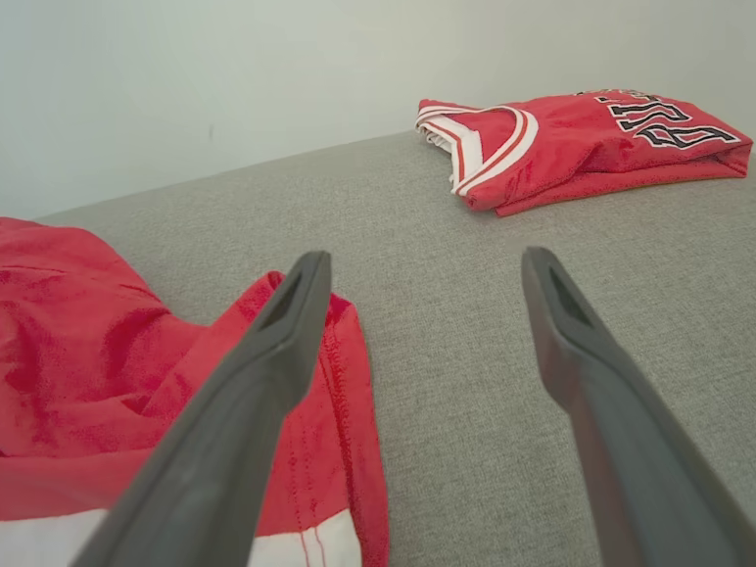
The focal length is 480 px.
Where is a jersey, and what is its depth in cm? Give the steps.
Location: (581, 147)
Edges: (451, 158), (752, 141)
Apparent size = sqrt((752 - 451)**2 + (158 - 141)**2) = 301 px
True size ~ 20.6 cm
Depth = focal length * true size / apparent size = 480 * 20.6 / 301 = 32.9 cm
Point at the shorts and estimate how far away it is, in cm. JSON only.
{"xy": [11, 362], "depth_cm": 19.2}
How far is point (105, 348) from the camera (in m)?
0.208
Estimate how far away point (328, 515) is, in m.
0.159
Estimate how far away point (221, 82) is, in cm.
58.1
